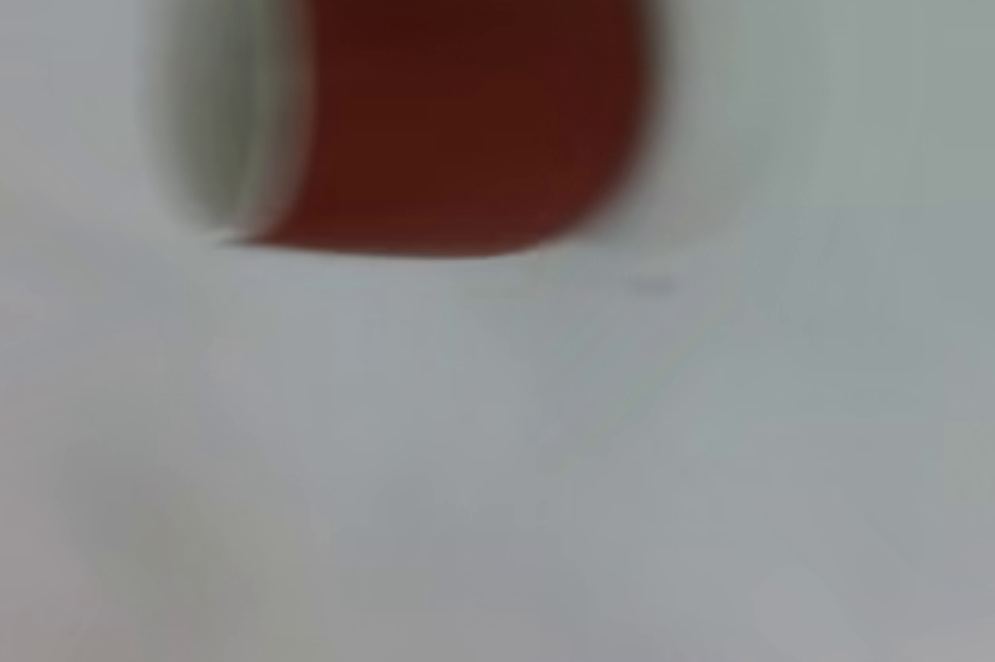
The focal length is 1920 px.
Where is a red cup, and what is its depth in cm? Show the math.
Location: (407, 71)
Edge pixels: (163, 53), (651, 53)
Span in the image = 651 − 163 = 488 px
True span ≈ 10.8 cm
Depth = focal length × true span ÷ span in the image = 1920 × 10.8 ÷ 488 = 42.5 cm
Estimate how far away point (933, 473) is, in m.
0.362
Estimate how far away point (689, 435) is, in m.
0.426
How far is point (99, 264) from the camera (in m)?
0.739
